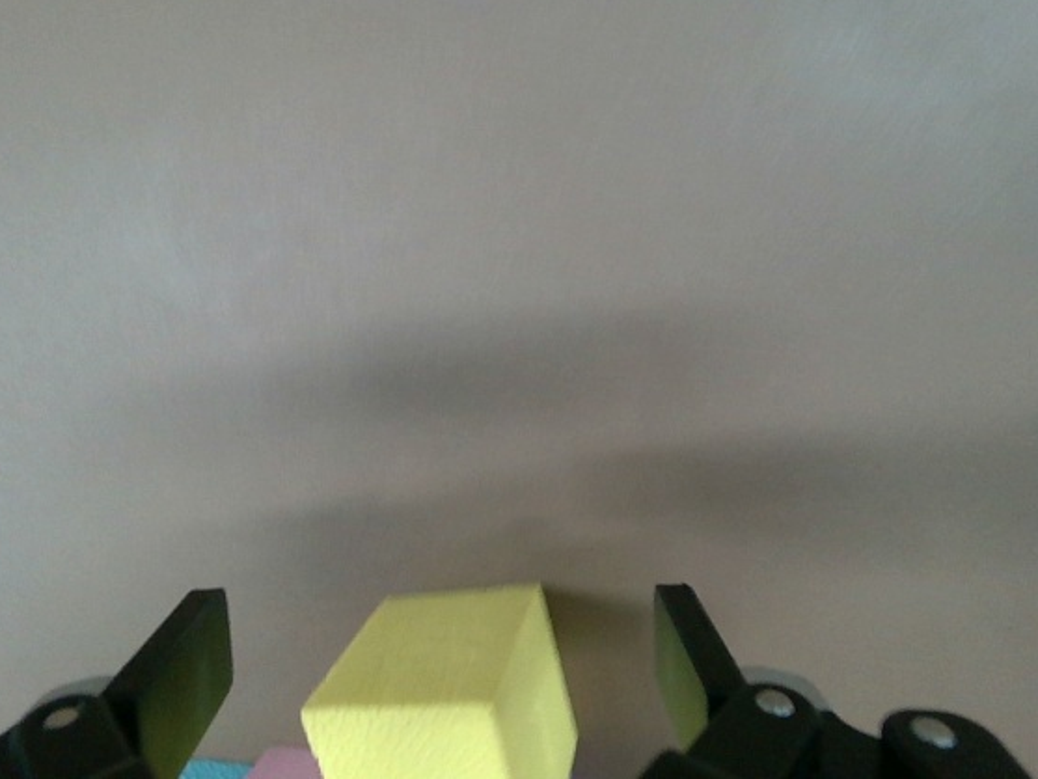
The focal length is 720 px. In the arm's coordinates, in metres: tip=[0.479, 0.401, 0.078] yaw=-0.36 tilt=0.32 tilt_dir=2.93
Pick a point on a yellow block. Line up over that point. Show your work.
Yellow block: at (450, 686)
Where the gripper would land: (531, 477)
Gap right in the image ~ -0.005 m
Gap up in the image ~ -0.035 m
Image right, in the arm's axes = (cos(yaw), sin(yaw)) = (cos(-0.36), sin(-0.36)) = (0.936, -0.352)
Image up, in the arm's axes = (-sin(yaw), cos(yaw)) = (0.352, 0.936)
Move = gap right * image right + gap up * image up = -0.005 * (0.936, -0.352) + (-0.035) * (0.352, 0.936) = (-0.017, -0.031) m
Target = tip + move = (0.479, 0.401) + (-0.017, -0.031) = (0.462, 0.370) m
Distance to move = sqrt((-0.017)**2 + (-0.031)**2) = 0.035 m
Already lined up (within 0.02 m)? 0.035 >= 0.02, so no
